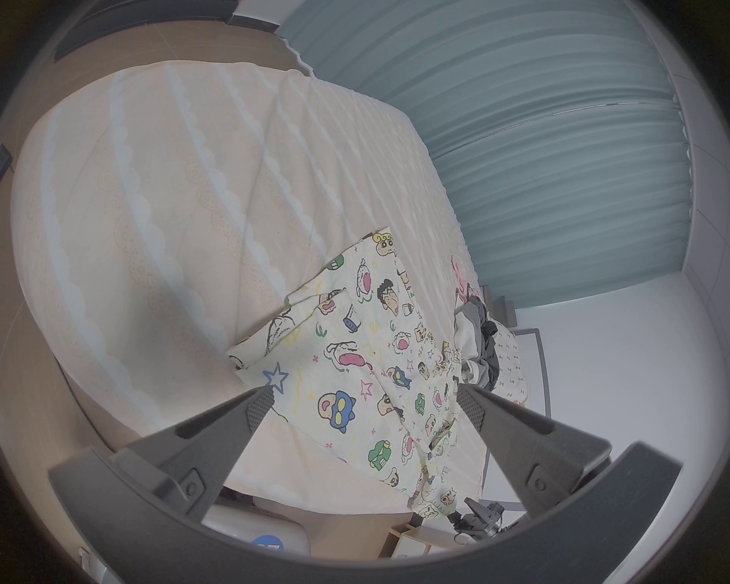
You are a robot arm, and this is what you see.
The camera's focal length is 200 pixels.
point (292, 247) depth from viewpoint (centimetres): 20.5
point (361, 208) range from camera (centimetres): 32.8
point (317, 255)/point (244, 206) closer to camera: point (244, 206)
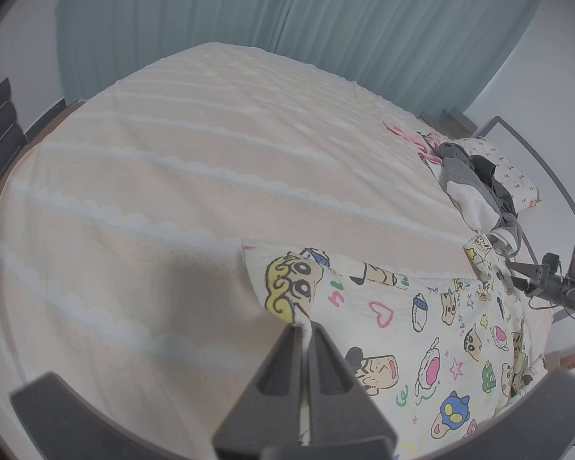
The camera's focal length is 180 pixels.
point (400, 207) depth from viewpoint (centimetres): 23.7
point (152, 254) range from camera (centimetres): 11.7
point (452, 121)/point (454, 300) closer to camera: point (454, 300)
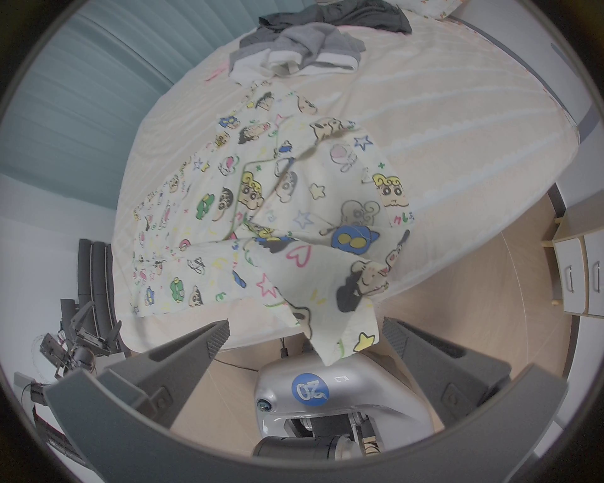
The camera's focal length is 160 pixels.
point (403, 202) depth from viewpoint (centimetres): 15.7
point (423, 117) range from camera (centimetres): 16.4
point (279, 97)/point (305, 215) closer to camera: point (305, 215)
